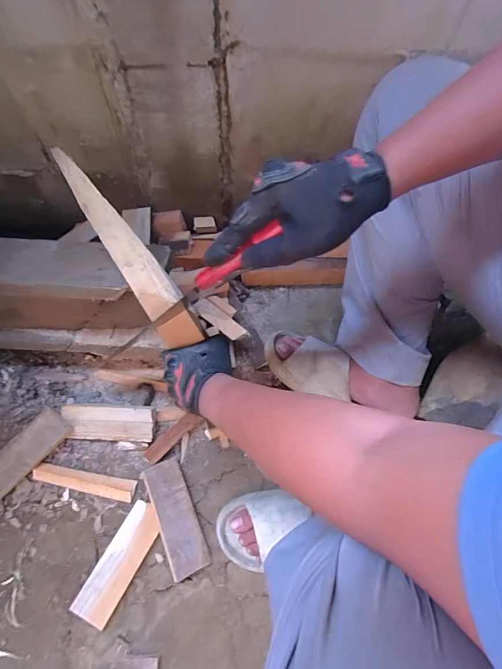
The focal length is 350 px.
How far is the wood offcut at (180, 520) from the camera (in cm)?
58.6
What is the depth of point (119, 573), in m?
0.561
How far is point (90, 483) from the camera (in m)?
0.607
